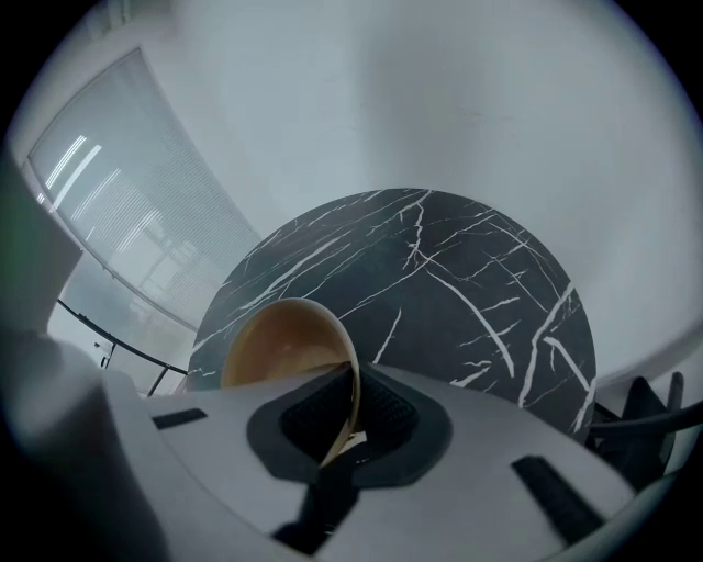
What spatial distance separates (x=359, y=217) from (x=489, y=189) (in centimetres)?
30.9

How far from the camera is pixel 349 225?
0.381m

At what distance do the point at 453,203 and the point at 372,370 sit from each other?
389 mm

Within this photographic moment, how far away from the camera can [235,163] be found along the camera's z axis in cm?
87.3

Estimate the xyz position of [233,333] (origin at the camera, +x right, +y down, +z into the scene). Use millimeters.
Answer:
(-247, 107, 285)

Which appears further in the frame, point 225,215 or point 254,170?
point 225,215

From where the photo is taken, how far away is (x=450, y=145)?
0.890ft

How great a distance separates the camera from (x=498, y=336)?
0.155m

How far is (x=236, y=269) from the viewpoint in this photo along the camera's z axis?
0.439 meters

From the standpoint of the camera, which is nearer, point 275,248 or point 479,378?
point 479,378

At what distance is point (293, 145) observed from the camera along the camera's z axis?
56.1cm

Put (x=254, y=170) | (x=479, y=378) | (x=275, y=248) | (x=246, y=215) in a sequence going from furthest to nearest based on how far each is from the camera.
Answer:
(x=246, y=215) > (x=254, y=170) > (x=275, y=248) > (x=479, y=378)

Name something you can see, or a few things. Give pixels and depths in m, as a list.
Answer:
- worktop (461, 273): 0.220 m

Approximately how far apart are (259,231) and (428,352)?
5.000ft

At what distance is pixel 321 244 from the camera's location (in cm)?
36.9

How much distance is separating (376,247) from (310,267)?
0.138 m

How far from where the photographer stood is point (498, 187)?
0.259 meters

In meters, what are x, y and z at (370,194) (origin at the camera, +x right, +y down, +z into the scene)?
(0.046, -0.253, 0.455)
